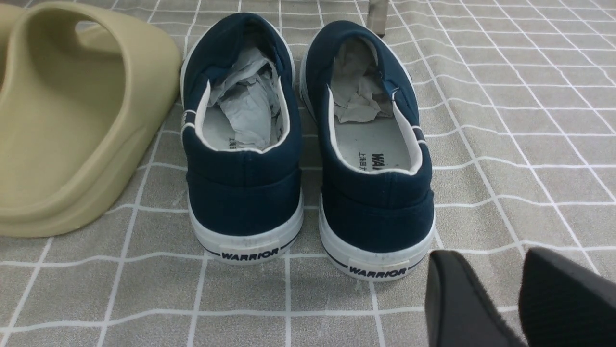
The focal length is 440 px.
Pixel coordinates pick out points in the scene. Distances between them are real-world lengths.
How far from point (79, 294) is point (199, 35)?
31.0 centimetres

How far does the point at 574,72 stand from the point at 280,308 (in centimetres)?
39.3

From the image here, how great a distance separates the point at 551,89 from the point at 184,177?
13.63 inches

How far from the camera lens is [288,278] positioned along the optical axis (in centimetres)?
24.7

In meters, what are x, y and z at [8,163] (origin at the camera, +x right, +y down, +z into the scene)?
(-0.190, -0.009, 0.278)

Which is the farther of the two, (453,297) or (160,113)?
(160,113)

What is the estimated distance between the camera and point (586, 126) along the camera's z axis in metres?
0.374

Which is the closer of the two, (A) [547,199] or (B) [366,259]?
(B) [366,259]

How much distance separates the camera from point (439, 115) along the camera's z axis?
14.56 inches

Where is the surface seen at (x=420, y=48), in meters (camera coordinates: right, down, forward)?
(0.117, -0.133, 0.453)

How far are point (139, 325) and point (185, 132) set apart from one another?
0.332 ft

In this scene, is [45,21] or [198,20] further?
[198,20]

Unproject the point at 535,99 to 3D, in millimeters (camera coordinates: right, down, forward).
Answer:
(208, -71, 401)

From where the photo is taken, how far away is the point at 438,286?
0.335ft

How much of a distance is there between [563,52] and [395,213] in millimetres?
381

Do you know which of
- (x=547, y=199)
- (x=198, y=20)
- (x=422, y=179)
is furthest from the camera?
(x=198, y=20)

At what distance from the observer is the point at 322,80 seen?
288 millimetres

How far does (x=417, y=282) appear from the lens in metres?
0.247

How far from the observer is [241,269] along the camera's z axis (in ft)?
0.820

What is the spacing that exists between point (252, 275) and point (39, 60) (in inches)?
9.27

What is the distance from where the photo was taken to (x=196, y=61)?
0.303m

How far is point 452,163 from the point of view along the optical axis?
1.070ft

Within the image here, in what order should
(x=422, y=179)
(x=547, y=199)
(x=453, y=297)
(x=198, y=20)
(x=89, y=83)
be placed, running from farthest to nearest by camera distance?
(x=198, y=20) > (x=89, y=83) > (x=547, y=199) > (x=422, y=179) > (x=453, y=297)
